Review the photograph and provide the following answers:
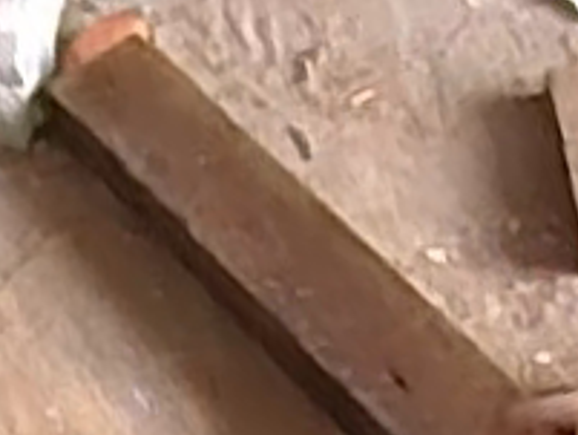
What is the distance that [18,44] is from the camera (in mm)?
915

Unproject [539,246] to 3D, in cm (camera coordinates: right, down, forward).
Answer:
(12.6, 1.5, 90.6)

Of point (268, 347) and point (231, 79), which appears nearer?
point (268, 347)

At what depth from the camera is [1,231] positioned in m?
0.913

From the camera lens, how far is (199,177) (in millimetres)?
883

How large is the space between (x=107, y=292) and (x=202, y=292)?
0.159ft

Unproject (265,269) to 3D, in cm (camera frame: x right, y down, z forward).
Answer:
(-1.1, 2.5, 85.5)

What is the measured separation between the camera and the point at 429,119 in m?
0.949

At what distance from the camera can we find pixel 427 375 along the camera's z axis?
816 millimetres

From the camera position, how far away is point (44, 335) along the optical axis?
34.55 inches

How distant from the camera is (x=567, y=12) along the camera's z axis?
992 mm

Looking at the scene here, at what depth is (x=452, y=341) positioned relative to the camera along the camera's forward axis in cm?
82.4

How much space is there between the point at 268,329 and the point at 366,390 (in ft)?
0.200

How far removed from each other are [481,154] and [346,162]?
70mm

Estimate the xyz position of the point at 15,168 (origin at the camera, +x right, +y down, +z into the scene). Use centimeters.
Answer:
(-14.2, -2.5, 93.2)

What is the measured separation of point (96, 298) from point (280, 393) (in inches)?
4.29

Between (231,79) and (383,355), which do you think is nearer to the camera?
(383,355)

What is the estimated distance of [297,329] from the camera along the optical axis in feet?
2.749

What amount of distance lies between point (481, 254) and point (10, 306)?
0.238 meters

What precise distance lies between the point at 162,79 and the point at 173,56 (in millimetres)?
63
